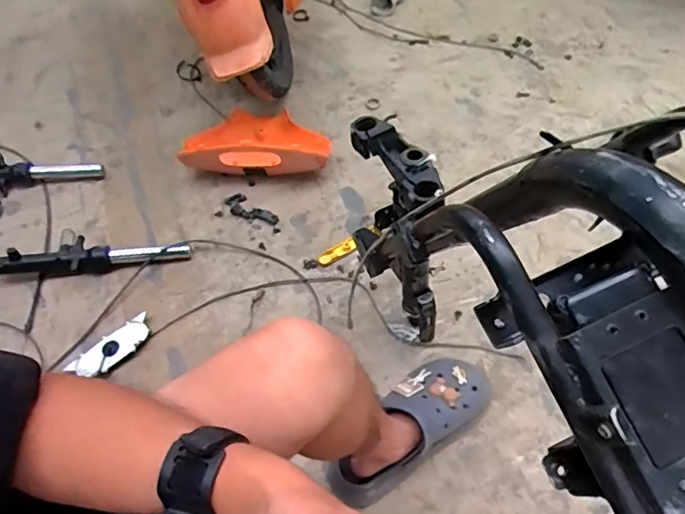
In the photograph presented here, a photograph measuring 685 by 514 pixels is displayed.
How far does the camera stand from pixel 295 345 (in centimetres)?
37.9

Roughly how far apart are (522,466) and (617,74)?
0.91 m

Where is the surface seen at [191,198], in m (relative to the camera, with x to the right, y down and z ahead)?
(-0.289, -0.112, 0.993)

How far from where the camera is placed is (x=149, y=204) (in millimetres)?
981

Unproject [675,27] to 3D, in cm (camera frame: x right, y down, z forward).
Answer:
(79.6, -54.6, 125.0)

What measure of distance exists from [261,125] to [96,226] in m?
0.37

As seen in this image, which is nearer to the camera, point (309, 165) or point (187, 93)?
point (309, 165)

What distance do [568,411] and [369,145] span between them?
428 millimetres

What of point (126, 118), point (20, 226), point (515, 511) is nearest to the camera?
point (515, 511)

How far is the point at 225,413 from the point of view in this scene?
0.36 m

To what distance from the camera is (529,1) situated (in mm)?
1312

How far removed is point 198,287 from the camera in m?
0.92

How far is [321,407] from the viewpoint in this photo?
0.38m

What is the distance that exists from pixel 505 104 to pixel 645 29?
1.448 ft

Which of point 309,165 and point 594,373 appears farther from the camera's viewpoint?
point 309,165

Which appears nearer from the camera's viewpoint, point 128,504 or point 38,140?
point 128,504

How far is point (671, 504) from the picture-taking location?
0.864 feet

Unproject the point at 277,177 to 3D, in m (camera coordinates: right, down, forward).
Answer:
(-0.128, -0.155, 1.021)

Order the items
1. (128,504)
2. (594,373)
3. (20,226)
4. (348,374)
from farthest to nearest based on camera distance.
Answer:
(20,226) → (348,374) → (128,504) → (594,373)

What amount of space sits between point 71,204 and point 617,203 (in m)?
0.98

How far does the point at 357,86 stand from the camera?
3.770ft

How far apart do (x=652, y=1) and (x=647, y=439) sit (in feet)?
4.59

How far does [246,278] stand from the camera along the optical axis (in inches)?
36.41
